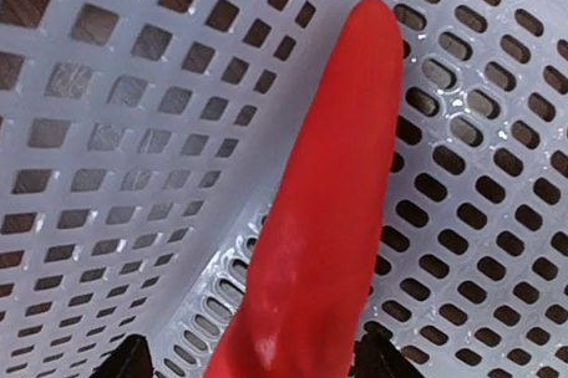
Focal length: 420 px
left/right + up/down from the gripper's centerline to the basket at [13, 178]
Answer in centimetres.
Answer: left by 4.1 cm and up by 5.4 cm
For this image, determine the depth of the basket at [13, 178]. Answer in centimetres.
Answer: about 6.5 cm
